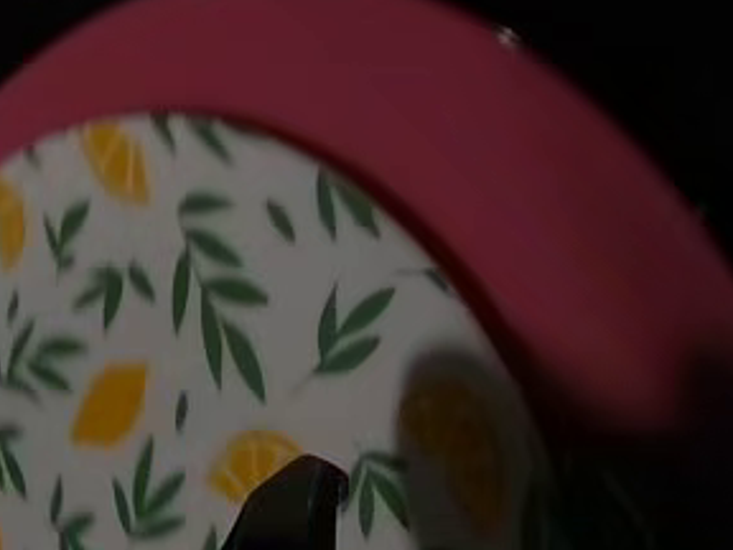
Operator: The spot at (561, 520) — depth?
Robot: 0.109 m from the camera.
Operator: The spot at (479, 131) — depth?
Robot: 0.123 m from the camera.
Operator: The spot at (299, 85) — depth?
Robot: 0.142 m from the camera.
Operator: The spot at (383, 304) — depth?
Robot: 0.136 m from the camera.
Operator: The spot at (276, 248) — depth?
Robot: 0.151 m from the camera.
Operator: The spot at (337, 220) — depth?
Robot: 0.142 m from the camera.
